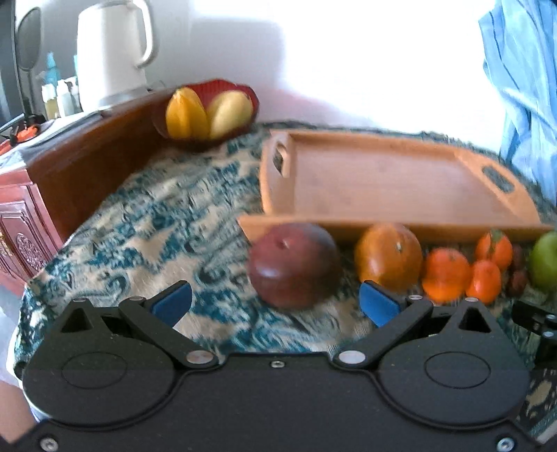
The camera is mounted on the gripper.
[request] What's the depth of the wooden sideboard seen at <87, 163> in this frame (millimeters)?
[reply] The wooden sideboard seen at <87, 163> sits about 337 millimeters away.
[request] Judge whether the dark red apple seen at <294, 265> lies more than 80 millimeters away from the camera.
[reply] yes
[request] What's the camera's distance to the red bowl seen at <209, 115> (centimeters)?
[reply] Approximately 43.8 centimeters.
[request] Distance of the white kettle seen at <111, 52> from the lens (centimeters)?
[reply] 36.1 centimeters or so.
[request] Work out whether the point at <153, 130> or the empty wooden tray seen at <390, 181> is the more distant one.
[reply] The point at <153, 130> is more distant.
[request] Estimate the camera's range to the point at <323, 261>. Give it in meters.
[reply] Close to 0.161 meters.
